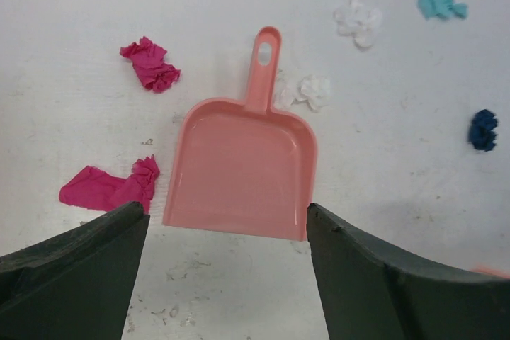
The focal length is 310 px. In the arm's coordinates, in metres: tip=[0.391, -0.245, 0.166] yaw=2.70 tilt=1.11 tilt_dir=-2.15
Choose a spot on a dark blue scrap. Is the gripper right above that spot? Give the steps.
Dark blue scrap: pixel (481, 134)
Spot straight below the gripper: (188, 222)
Error right in the image ≈ 0.373 m
Error up in the image ≈ 0.119 m
Image right, in the arm's axes = (cos(yaw), sin(yaw)) = (cos(2.70), sin(2.70)) = (-0.904, 0.427)
Image up, in the arm's axes = (-sin(yaw), cos(yaw)) = (-0.427, -0.904)
Move = error right · image right + error up · image up = 0.373 · (-0.904, 0.427) + 0.119 · (-0.427, -0.904) = (-0.388, 0.052) m
New position = tip + move = (0.391, -0.245) + (-0.388, 0.052) = (0.003, -0.193) m
Length of the move = √((-0.388)² + 0.052²) = 0.391 m
Lined up (within 0.02 m)? 0.391 ≥ 0.02, so no
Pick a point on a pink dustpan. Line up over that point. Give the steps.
Pink dustpan: pixel (241, 182)
Spot straight below the gripper: (188, 222)
Error right in the image ≈ 0.052 m
Error up in the image ≈ 0.041 m
Image right, in the arm's axes = (cos(yaw), sin(yaw)) = (cos(2.70), sin(2.70)) = (-0.904, 0.427)
Image up, in the arm's axes = (-sin(yaw), cos(yaw)) = (-0.427, -0.904)
Move = error right · image right + error up · image up = 0.052 · (-0.904, 0.427) + 0.041 · (-0.427, -0.904) = (-0.065, -0.015) m
New position = tip + move = (0.391, -0.245) + (-0.065, -0.015) = (0.326, -0.260) m
Length of the move = √((-0.065)² + (-0.015)²) = 0.067 m
Already lined up (within 0.02 m)? 0.067 ≥ 0.02, so no
